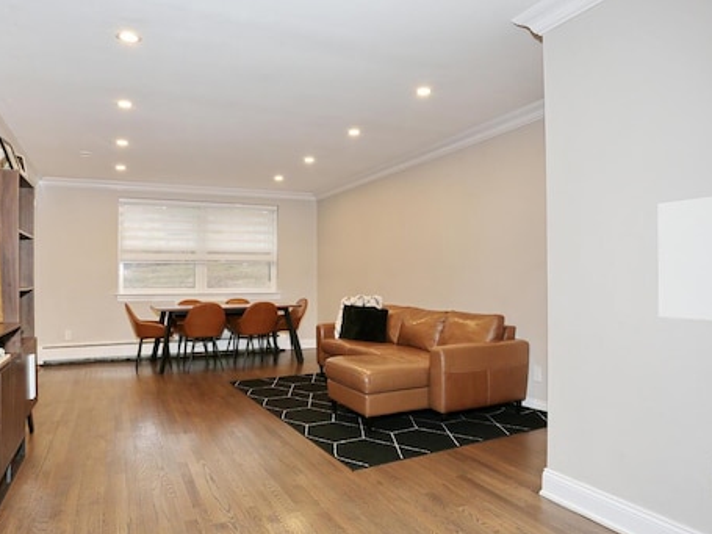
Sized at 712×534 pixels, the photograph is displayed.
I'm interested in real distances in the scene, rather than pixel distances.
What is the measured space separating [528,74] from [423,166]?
7.68 ft

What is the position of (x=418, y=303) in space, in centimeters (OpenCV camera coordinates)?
(74, 43, 584)

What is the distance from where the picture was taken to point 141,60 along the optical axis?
3139mm

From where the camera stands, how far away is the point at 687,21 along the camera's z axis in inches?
81.7

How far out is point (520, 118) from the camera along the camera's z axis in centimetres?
438

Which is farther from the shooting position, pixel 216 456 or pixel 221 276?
pixel 221 276

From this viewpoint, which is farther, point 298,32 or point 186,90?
point 186,90

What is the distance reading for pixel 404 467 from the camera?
9.88 feet

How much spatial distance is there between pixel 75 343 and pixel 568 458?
660 cm

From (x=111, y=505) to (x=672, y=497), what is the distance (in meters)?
2.64

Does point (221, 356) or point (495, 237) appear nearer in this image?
point (495, 237)

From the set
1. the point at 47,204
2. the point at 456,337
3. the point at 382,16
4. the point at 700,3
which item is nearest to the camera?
the point at 700,3

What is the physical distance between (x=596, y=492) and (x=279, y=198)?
6.66 meters

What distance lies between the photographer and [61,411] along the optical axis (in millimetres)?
4184

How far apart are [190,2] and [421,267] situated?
12.8ft

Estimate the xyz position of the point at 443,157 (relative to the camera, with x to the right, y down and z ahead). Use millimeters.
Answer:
(958, -1197, 5465)

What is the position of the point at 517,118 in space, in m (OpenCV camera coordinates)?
(1.41, -1.30, 4.40)

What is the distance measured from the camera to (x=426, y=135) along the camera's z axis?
4973 mm

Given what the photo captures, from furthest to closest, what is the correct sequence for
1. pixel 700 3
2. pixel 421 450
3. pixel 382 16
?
pixel 421 450 → pixel 382 16 → pixel 700 3

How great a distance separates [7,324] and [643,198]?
11.2 ft

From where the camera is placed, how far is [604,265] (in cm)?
238

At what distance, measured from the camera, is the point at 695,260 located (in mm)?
2031

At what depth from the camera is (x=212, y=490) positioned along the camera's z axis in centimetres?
265
